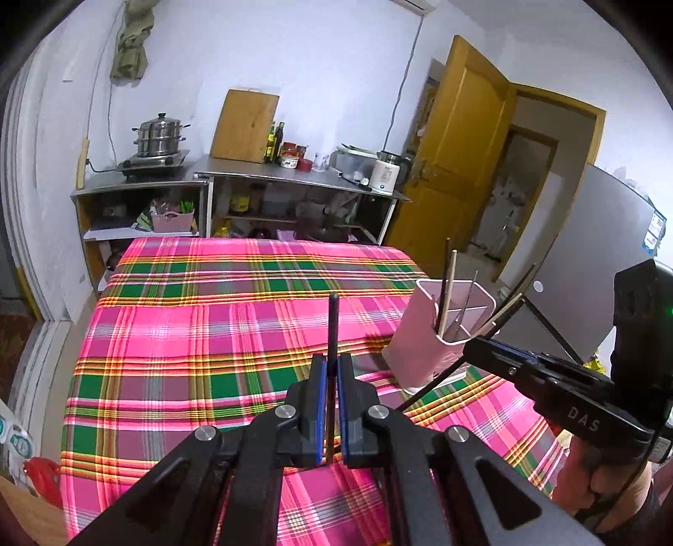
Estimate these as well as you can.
From the viewpoint of this photo, pixel [304, 145] is 56 inches away.
Of pixel [538, 342] and pixel [245, 421], the lower depth value goes to pixel [245, 421].
Given pixel [340, 126] and pixel [172, 161], the farther one from the lens is pixel [340, 126].
From where the picture was taken, pixel [140, 425] is about 8 inches away.
